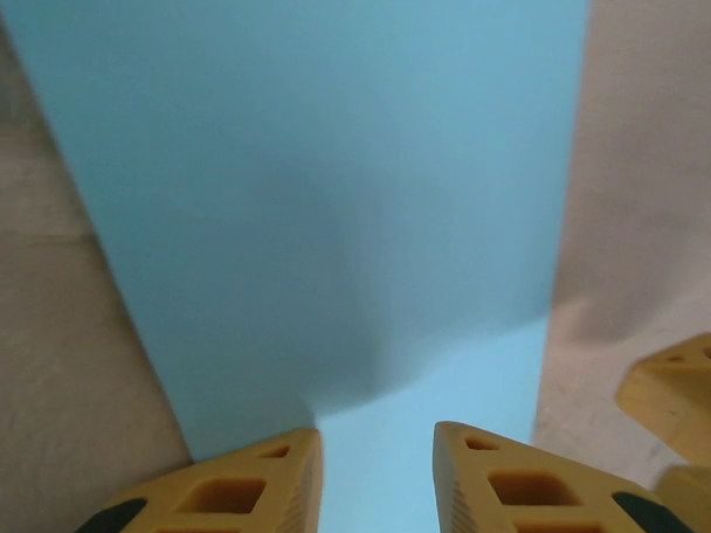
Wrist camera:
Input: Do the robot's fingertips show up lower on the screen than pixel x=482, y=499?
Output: No.
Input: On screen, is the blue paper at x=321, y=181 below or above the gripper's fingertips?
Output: Above.
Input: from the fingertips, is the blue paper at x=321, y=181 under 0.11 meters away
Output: Yes.
